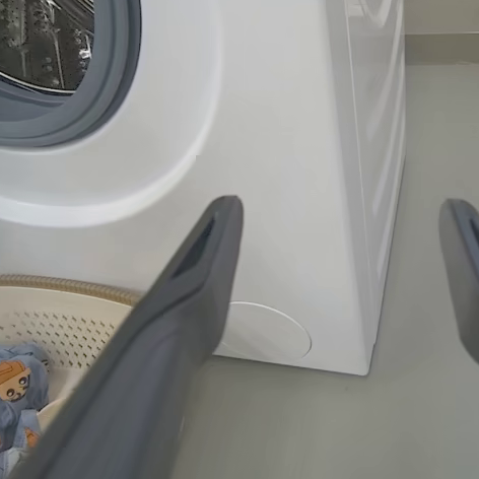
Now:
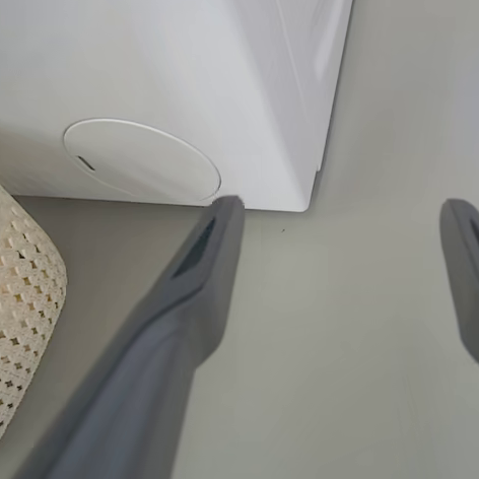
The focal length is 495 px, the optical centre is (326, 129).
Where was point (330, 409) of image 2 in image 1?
out of view
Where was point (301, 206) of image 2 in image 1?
[363, 370]
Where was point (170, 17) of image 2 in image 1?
[313, 251]
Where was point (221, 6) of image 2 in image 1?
[344, 249]
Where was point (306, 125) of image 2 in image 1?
[371, 311]
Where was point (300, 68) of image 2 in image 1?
[371, 273]
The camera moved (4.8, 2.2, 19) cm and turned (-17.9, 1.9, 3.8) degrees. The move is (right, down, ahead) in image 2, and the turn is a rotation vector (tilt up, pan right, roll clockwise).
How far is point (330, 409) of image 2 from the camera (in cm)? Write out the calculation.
In image 1: out of view, so can't triangulate
Estimated depth ≈ 29.5 cm
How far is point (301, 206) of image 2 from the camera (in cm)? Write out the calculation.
In image 1: (363, 370)
Lens distortion: small
With the camera's turn undone = (363, 370) rotated by (17.9, -1.9, -3.8) degrees = (353, 197)
Shift in x = 353 - 301 = 52 px
Pixels from centre = 353 - 326 = 27 px
Depth = (focal length × move right - pixels from centre × move ahead) / shift = (495 × 4.8 - 27 × 19) / 52 = (2376 - 513) / 52 = 1863 / 52 = 35.8 cm
